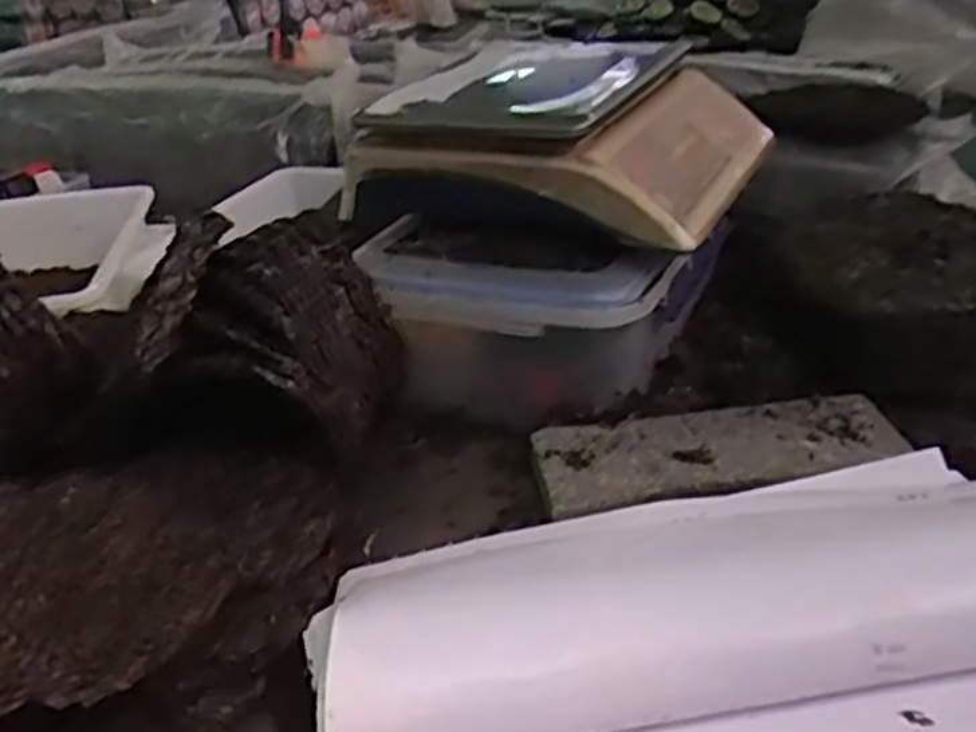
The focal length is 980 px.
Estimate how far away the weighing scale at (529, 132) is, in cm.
98.0
